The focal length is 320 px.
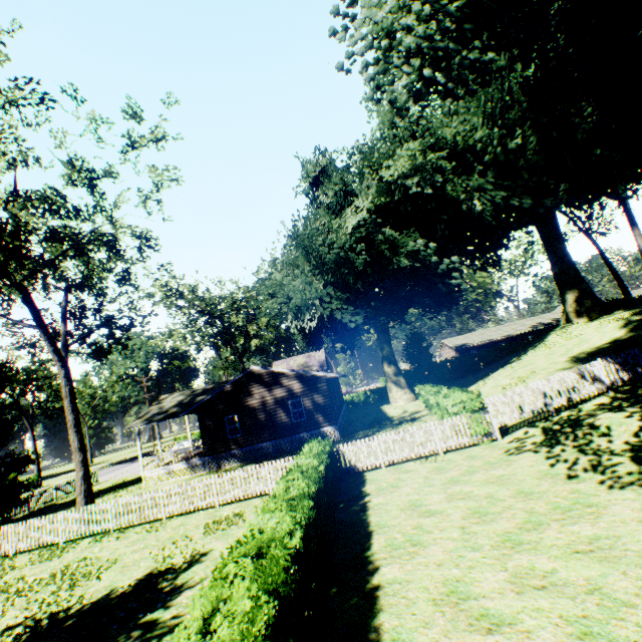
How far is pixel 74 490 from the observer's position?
3059 centimetres

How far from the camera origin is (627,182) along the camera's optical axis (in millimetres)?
24766

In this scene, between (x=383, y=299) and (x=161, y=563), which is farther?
(x=383, y=299)

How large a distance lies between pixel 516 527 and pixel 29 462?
31159mm

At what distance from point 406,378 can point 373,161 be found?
31.6 meters

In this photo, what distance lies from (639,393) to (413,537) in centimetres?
1155

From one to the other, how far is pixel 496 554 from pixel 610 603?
6.40 ft

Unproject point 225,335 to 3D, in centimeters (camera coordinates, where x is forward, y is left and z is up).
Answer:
(4856, 1449, -220)

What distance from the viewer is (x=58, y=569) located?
1170 cm

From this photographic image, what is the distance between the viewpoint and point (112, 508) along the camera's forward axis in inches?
578

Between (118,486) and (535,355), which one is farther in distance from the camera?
(118,486)

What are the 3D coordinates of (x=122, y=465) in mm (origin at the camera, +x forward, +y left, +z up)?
(45562, 28121, -20574)

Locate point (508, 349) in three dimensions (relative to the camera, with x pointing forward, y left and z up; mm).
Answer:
(46594, -27155, -4150)

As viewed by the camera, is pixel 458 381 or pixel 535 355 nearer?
pixel 535 355

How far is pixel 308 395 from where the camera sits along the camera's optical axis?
23.9 m

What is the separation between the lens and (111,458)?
2677 inches

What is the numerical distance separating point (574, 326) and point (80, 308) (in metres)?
37.5

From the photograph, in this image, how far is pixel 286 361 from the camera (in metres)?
68.2

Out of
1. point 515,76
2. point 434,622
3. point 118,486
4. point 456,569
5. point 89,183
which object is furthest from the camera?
point 118,486

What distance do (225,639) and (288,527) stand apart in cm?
258

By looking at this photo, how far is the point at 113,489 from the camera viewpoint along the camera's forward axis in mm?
26797

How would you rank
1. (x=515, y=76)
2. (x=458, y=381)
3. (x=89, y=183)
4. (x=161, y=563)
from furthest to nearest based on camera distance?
1. (x=458, y=381)
2. (x=515, y=76)
3. (x=89, y=183)
4. (x=161, y=563)

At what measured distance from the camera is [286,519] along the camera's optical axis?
636 centimetres
